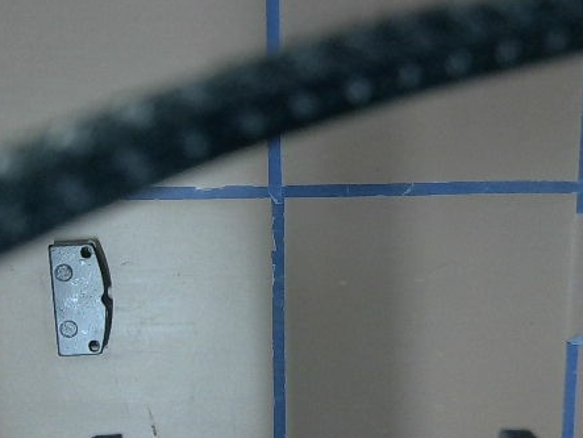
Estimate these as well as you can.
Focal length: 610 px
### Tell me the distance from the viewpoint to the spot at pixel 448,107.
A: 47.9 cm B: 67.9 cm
A

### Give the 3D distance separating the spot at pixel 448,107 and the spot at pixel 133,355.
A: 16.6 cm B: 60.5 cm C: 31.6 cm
C

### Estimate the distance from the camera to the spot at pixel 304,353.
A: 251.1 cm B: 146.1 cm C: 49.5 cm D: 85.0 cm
C

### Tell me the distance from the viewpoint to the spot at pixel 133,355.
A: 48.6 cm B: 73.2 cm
A

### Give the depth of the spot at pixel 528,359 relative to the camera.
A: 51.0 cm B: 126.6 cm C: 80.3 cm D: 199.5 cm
A

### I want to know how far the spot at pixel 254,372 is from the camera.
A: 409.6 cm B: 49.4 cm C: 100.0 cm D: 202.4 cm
B

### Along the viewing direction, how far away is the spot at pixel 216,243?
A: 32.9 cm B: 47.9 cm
B

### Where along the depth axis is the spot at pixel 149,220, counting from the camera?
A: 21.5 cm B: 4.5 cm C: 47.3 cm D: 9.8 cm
C

